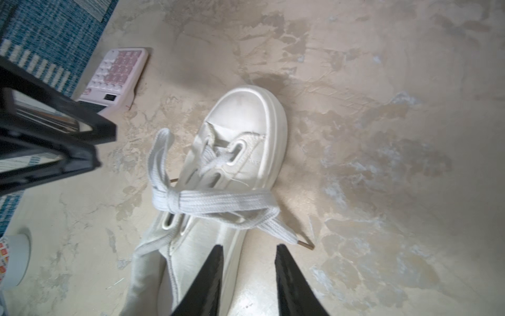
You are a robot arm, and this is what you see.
Give me the fingertip distance to the pink calculator @ (114, 76). Use m.
0.367 meters

